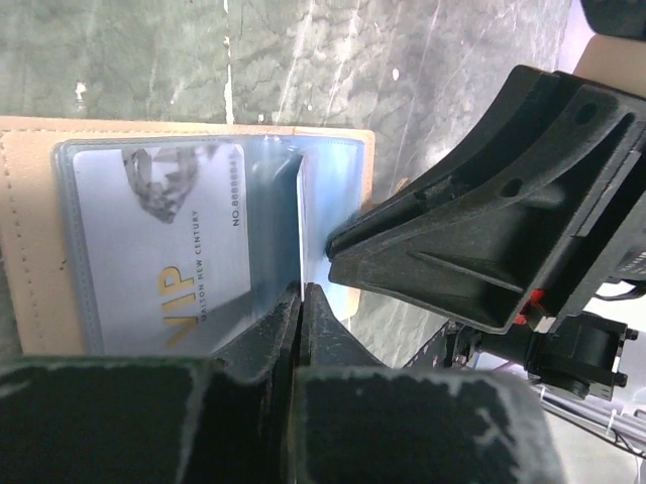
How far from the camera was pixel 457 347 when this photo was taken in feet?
1.385

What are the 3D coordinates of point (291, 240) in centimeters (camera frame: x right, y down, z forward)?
(-1.4, -0.2, 17.6)

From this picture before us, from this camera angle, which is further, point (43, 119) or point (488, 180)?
point (488, 180)

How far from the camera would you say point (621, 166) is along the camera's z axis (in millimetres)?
132

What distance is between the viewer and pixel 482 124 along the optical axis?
176 millimetres

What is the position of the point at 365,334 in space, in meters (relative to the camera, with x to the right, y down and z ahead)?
(0.029, 0.059, 0.262)

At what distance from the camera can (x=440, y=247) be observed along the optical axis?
0.166 metres

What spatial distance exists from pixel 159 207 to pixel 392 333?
0.216 metres

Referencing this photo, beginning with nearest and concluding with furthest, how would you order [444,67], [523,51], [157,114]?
[157,114] < [444,67] < [523,51]

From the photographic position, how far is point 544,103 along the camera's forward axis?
0.519 ft

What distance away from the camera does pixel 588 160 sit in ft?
0.443

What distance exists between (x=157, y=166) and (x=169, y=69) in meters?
0.029

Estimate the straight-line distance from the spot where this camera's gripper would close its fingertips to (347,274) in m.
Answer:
0.027

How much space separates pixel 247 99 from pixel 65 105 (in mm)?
61

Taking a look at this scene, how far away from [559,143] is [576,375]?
346 millimetres

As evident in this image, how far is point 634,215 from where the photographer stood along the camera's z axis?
5.43 inches

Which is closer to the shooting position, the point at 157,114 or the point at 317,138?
the point at 157,114

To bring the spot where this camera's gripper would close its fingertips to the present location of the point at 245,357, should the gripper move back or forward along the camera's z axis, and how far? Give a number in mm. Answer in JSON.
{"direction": "back", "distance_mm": 71}

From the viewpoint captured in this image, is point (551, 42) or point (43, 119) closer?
point (43, 119)

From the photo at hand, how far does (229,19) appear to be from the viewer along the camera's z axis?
0.425 ft

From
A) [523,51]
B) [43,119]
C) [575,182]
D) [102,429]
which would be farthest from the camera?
[523,51]

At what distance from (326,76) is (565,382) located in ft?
1.294

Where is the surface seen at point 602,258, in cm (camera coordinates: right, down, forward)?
(10.6, 0.5, 14.8)

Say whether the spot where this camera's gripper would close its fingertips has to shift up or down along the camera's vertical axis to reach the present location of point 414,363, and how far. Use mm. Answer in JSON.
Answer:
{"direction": "down", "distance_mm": 87}

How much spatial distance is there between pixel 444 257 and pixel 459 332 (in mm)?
284

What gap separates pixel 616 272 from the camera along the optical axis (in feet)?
0.548

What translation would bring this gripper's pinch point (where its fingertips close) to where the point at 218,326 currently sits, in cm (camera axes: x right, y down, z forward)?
(-4.1, 1.3, 0.4)
